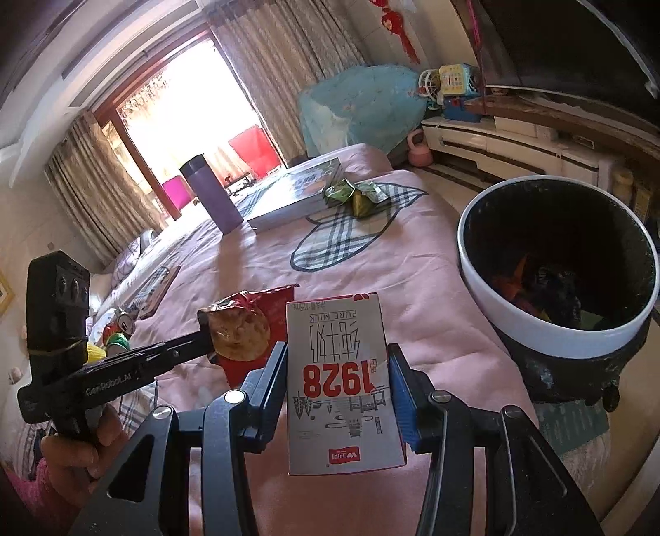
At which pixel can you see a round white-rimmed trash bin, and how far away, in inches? x=536, y=326, 4 inches
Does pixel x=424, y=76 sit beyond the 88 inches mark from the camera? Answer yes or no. No
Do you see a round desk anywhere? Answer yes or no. No
